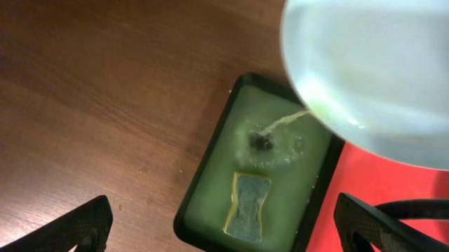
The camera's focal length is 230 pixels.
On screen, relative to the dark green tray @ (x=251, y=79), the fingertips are lower.
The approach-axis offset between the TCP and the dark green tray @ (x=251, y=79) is 30.5cm.
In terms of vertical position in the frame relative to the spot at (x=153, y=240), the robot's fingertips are further up.
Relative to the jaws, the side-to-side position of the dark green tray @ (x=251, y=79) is 4.4cm right.
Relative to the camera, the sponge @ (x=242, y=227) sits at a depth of 34.7cm.
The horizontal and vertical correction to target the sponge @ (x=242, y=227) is 2.7cm right and 22.0cm down.
